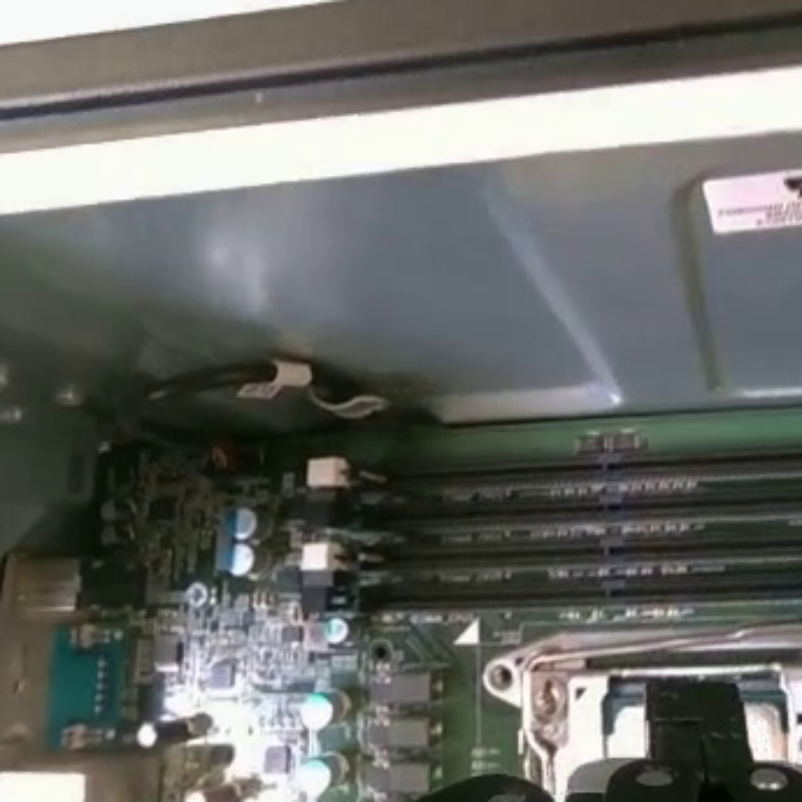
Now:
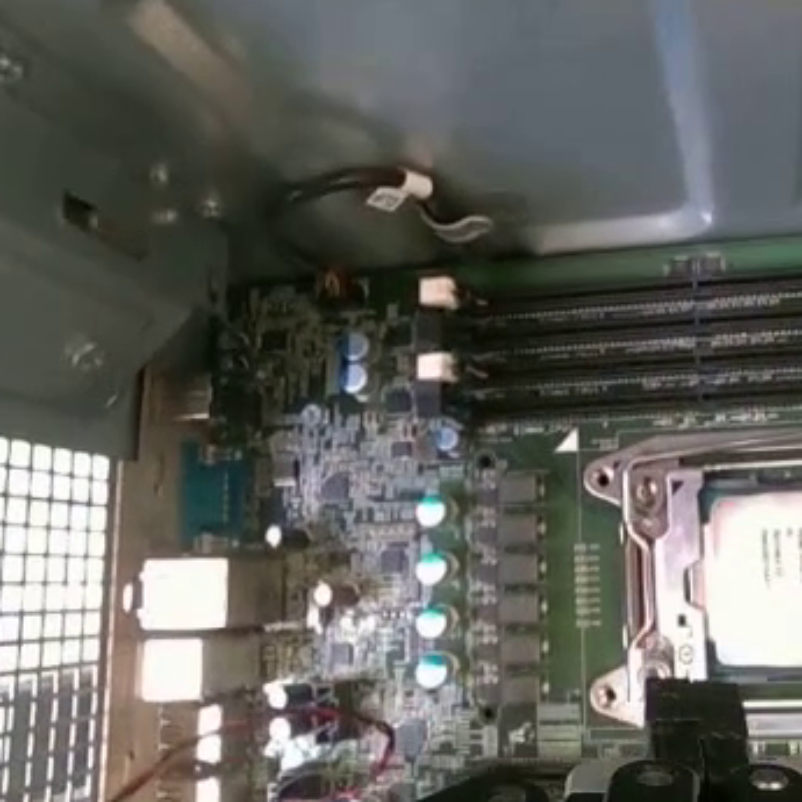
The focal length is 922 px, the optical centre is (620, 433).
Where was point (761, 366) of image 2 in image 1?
[674, 557]
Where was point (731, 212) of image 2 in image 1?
[638, 394]
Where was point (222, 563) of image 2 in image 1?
[78, 780]
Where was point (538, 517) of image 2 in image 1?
[432, 719]
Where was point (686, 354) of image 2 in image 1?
[595, 543]
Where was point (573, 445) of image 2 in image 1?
[473, 637]
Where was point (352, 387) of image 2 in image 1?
[238, 569]
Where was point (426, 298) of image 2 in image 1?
[314, 480]
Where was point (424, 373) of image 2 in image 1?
[309, 563]
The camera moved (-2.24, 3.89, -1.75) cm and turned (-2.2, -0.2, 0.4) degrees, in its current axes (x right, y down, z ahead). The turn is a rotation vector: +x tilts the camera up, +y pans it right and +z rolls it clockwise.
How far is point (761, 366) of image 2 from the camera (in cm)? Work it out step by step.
In image 1: (674, 557)
Lens distortion: small
With the camera's turn undone = (674, 557) rotated by (2.2, 0.2, -0.4) degrees = (678, 521)
Parallax in y = 521 − 366 = 155 px
Pixels from centre = 521 − 433 = 88 px
Depth = (focal length × move down − pixels from centre × move ahead) ÷ parallax = (922 × 3.89 − 88 × (-1.75)) ÷ 155 = (3586.58 − (-154)) ÷ 155 = 3740.58 ÷ 155 = 24.1 cm
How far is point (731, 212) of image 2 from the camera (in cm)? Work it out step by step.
In image 1: (638, 394)
Lens distortion: small
With the camera's turn undone = (638, 394) rotated by (2.2, 0.2, -0.4) degrees = (641, 358)
Parallax in y = 358 − 212 = 146 px
Pixels from centre = 358 − 433 = -75 px
Depth = (focal length × move down − pixels from centre × move ahead) ÷ parallax = (922 × 3.89 − (-75) × (-1.75)) ÷ 146 = (3586.58 − 131.25) ÷ 146 = 3455.33 ÷ 146 = 23.7 cm
